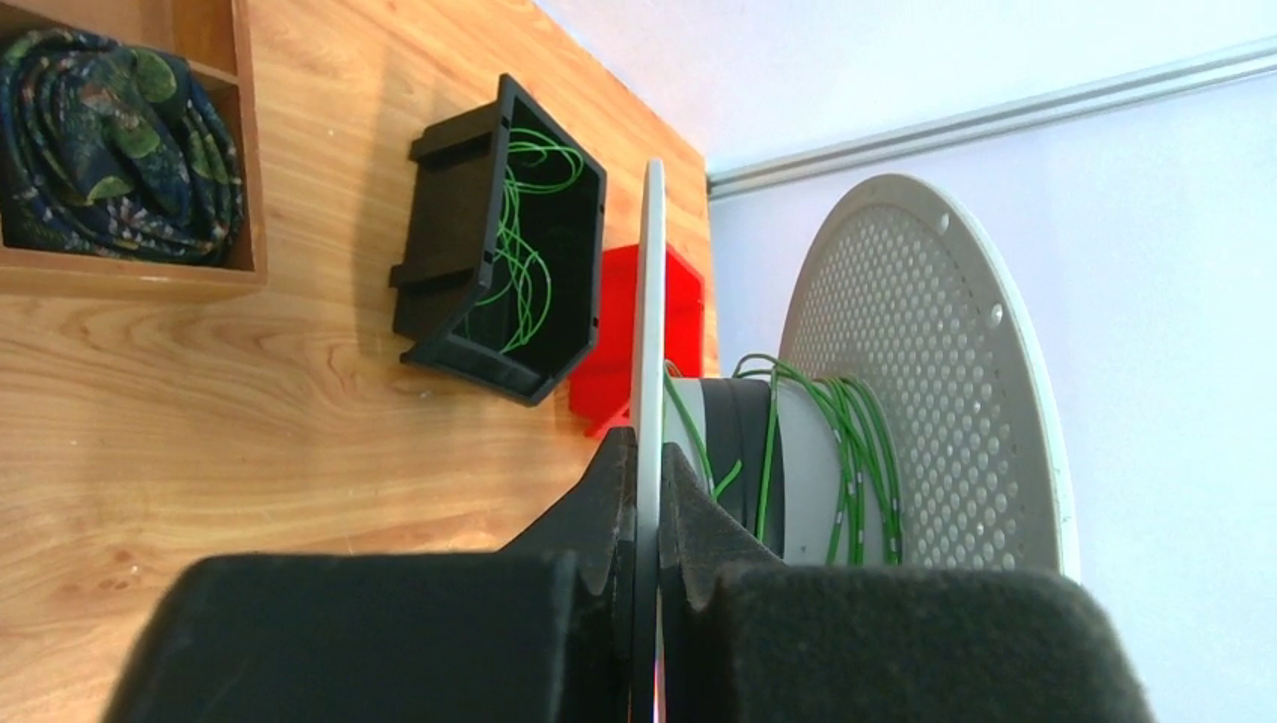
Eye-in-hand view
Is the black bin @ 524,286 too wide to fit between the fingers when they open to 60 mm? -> Yes
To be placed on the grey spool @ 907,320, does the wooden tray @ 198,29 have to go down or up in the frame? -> Down
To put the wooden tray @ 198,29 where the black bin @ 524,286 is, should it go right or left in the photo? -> Right
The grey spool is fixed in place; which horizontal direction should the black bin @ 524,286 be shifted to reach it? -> Right
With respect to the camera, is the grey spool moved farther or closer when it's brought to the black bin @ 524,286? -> Farther
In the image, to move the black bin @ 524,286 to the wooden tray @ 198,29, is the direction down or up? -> Up
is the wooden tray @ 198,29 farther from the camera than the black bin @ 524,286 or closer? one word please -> Closer
